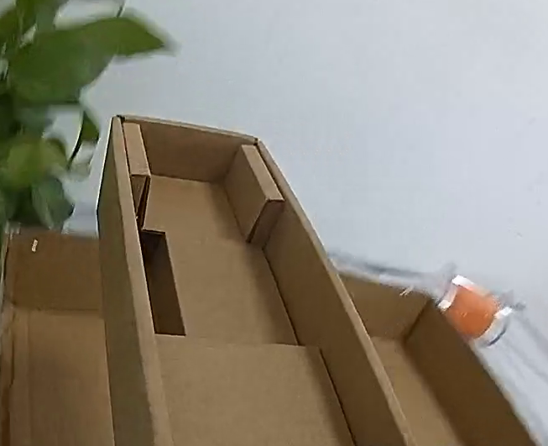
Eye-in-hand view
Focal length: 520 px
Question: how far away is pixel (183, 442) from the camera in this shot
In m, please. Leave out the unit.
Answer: 0.150

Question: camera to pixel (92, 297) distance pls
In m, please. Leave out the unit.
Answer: 0.396

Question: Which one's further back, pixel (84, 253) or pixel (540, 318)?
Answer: pixel (540, 318)

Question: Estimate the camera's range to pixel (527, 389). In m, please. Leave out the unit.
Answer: 0.676

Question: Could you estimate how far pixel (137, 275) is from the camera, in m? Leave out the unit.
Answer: 0.177

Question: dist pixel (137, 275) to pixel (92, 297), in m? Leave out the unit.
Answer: 0.244

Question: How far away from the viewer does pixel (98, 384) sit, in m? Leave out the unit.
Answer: 0.350

